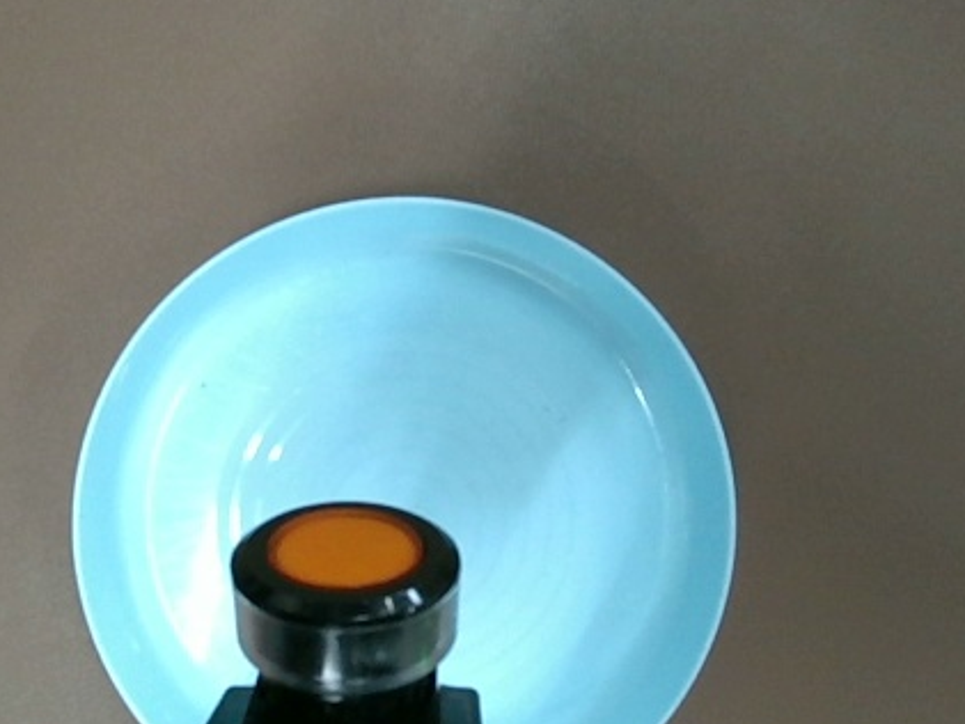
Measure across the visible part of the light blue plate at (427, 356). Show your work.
True size ≈ 18.2 cm
Edges: (80, 459), (734, 516)
Size in pixels = sqrt((734 - 80)^2 + (516 - 459)^2) = 656 px
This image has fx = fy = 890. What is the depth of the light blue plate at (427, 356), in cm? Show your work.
Depth = focal length * true size / size in pixels = 890 * 18.2 / 656 = 24.7 cm
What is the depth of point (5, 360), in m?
0.257
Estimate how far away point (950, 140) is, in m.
0.259
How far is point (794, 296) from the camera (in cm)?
26.2
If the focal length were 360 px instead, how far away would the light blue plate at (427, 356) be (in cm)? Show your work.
Depth = focal length * true size / size in pixels = 360 * 18.2 / 656 = 10.0 cm
